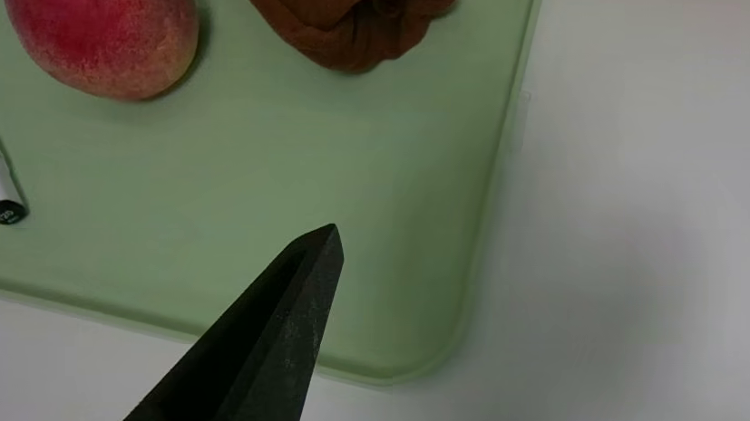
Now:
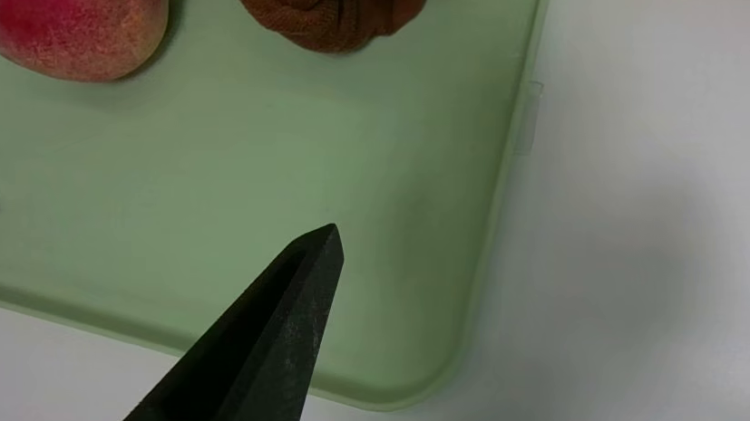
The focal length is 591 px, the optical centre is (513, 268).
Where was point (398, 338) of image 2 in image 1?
[399, 323]
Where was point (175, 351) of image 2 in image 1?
[191, 340]
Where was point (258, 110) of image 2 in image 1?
[275, 124]
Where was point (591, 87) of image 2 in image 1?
[573, 102]
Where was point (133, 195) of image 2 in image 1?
[157, 200]
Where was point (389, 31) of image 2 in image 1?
[395, 55]
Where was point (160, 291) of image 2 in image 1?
[178, 286]
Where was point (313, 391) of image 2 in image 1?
[320, 373]
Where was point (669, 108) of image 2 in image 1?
[641, 119]
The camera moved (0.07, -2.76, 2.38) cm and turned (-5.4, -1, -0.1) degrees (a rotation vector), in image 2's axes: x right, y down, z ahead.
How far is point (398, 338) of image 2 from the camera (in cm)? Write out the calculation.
Same point in image 1: (399, 323)
Lens distortion: small
Corrected for the turn = (399, 323) rotated by (5.4, 1, 0.1) degrees = (410, 267)
Shift in y = 267 - 338 = -71 px
Pixels from centre = 267 - 268 = -1 px
Depth = (focal length * move down - pixels from centre * move ahead) / shift = (591 * (-2.76) - (-1) * 2.38) / (-71) = (-1631.16 - (-2.38)) / (-71) = -1628.78 / (-71) = 22.9 cm
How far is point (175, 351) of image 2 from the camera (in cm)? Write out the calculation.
Same point in image 1: (191, 340)
Lens distortion: small
Corrected for the turn = (191, 340) rotated by (5.4, 1, 0.1) degrees = (206, 283)
Shift in y = 283 - 351 = -68 px
Pixels from centre = 283 - 268 = 15 px
Depth = (focal length * move down - pixels from centre * move ahead) / shift = (591 * (-2.76) - 15 * 2.38) / (-68) = (-1631.16 - 35.7) / (-68) = -1666.86 / (-68) = 24.5 cm
